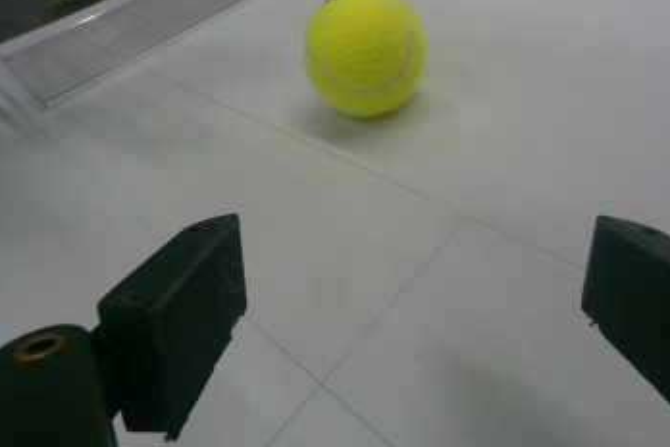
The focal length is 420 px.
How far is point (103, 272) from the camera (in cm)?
20.1
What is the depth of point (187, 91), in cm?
31.0
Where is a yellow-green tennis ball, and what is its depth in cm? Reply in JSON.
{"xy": [364, 47], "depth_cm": 20.5}
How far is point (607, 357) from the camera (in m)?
0.14
